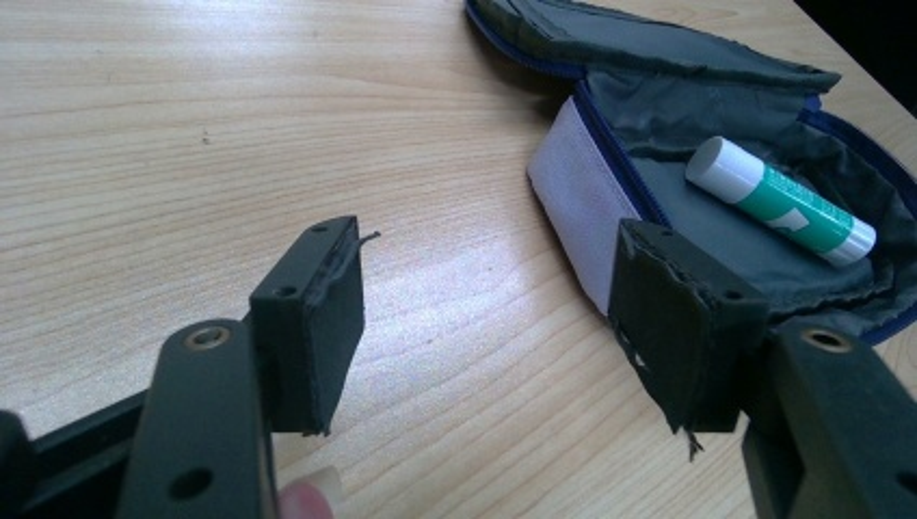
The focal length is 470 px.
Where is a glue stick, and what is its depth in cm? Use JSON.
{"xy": [781, 200], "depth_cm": 23.1}
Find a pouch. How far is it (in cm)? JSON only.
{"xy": [652, 130], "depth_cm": 24.6}
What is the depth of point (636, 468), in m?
0.158
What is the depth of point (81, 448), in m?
0.061
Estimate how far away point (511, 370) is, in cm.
16.0
